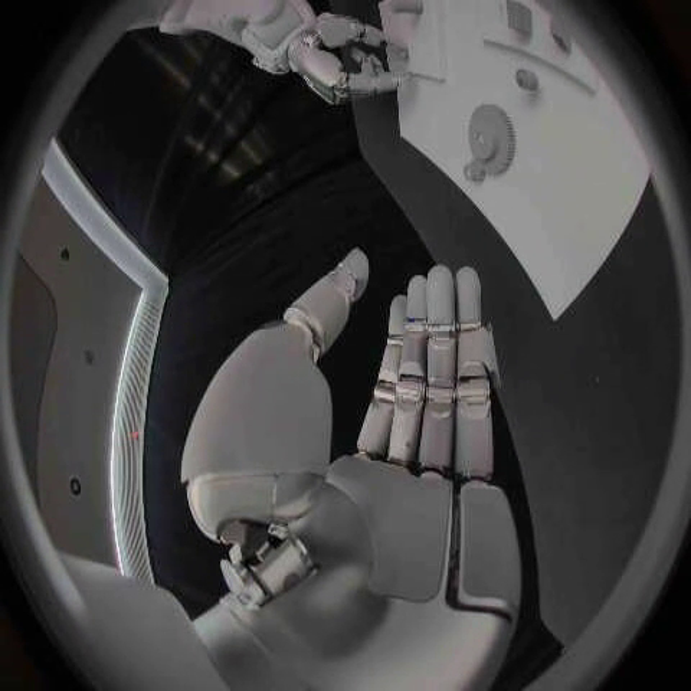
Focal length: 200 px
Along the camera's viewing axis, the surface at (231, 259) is 116.1 centimeters out.
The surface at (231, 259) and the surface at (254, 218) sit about 35.9 centimeters from each other.
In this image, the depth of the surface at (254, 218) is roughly 130.0 centimeters.
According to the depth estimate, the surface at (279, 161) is 113.8 centimeters from the camera.
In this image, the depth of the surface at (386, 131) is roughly 35.5 centimeters.
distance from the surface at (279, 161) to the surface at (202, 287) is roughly 91.4 centimeters
